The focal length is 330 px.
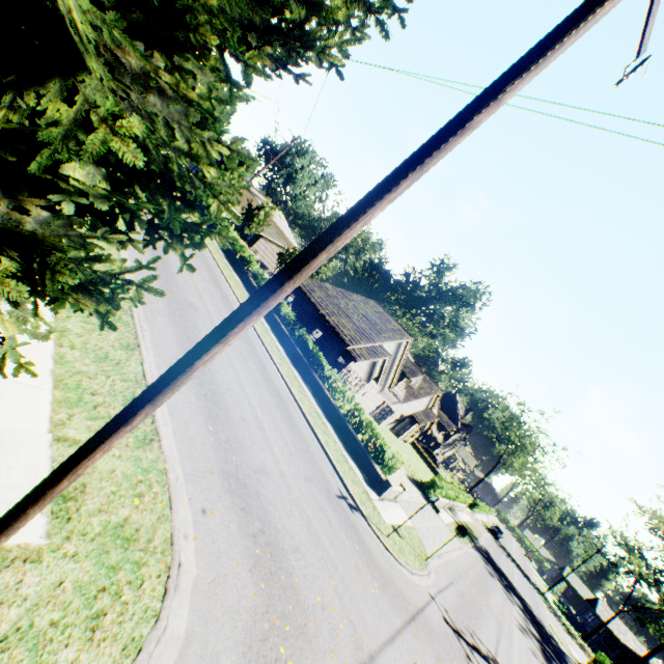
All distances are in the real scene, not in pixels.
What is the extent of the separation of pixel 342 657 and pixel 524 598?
37.4m

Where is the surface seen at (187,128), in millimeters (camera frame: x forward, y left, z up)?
(3182, 1387, 1954)

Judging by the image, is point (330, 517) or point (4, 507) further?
point (330, 517)

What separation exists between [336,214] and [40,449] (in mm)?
80345

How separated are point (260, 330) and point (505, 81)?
18755 millimetres

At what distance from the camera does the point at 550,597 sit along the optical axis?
6053 centimetres

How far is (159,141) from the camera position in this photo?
9.82 feet

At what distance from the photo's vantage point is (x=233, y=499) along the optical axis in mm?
7195

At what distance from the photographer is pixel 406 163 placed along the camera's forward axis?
2.84m

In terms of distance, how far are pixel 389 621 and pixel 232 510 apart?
569 cm

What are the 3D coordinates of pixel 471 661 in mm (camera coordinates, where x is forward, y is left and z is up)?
(11414, -4797, -11325)

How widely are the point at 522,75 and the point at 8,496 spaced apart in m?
6.74

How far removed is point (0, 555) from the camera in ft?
11.1

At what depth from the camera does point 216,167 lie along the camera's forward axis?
11.8 ft

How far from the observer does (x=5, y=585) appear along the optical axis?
129 inches

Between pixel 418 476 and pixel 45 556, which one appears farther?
pixel 418 476

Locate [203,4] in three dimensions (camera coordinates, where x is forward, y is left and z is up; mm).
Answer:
(2930, 1131, 2888)

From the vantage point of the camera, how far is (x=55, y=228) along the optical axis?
3139 mm

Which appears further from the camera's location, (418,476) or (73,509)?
(418,476)

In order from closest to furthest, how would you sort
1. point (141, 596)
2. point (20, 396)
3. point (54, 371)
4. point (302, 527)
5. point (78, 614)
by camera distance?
point (78, 614), point (141, 596), point (20, 396), point (54, 371), point (302, 527)

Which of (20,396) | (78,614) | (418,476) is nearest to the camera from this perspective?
(78,614)

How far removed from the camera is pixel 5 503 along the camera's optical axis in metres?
3.74

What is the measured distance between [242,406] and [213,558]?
5492 mm
